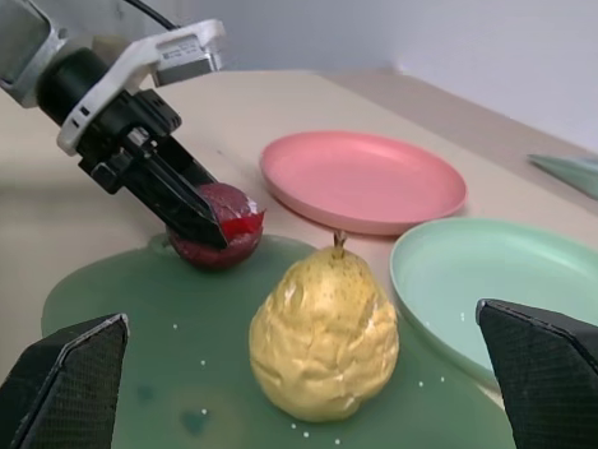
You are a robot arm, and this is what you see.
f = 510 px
Q1. If this picture were projected onto a screen, which side would the mint green plate @ (452, 264) be on for the audience in front: right or left?
A1. right

Q2. Which fits the blank to make this false, farther from or closer to: 'the red ball is ___ the camera than the yellow fruit @ (324, 338)'?
A2. closer to

Q3. After exchanging the positions of the yellow fruit @ (324, 338) and the red ball, would the camera see the red ball as the more distant of the two?
A3. no

